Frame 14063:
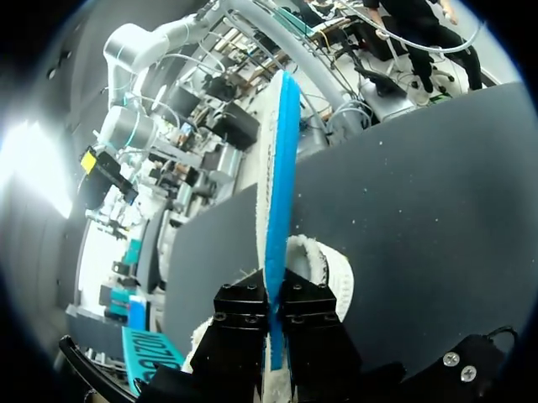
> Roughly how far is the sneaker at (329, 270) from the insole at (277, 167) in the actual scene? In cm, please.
9.2 cm
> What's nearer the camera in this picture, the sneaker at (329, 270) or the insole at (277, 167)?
The insole
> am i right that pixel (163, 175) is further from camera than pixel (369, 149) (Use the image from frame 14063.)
Yes
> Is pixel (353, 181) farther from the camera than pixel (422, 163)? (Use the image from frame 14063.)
Yes
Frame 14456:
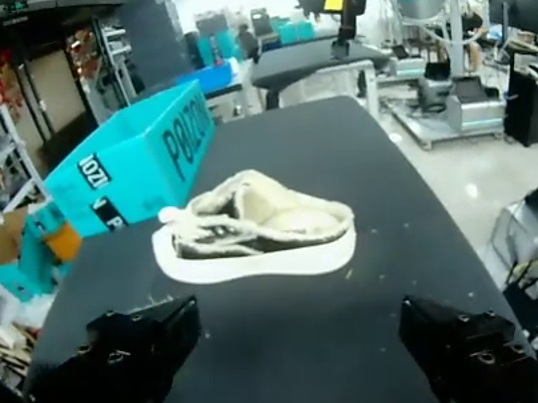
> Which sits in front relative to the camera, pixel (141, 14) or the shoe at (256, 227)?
The shoe at (256, 227)
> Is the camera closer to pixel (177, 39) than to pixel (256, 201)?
No
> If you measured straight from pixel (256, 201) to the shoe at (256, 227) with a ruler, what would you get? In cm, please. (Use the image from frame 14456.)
5.6 cm
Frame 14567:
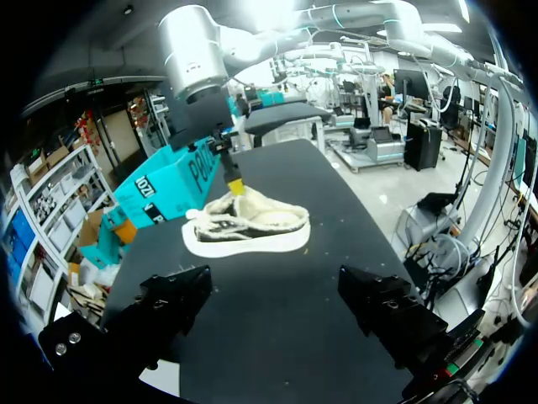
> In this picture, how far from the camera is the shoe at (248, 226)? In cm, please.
28.2 cm
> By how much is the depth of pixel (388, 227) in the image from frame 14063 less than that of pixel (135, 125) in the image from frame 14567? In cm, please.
219.6 cm
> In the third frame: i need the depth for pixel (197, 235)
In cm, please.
32.4 cm
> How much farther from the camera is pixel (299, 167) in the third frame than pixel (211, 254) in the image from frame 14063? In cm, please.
21.6 cm
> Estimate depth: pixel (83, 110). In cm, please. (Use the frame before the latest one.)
274.0 cm
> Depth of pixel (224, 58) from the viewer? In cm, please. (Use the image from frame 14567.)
23.0 cm
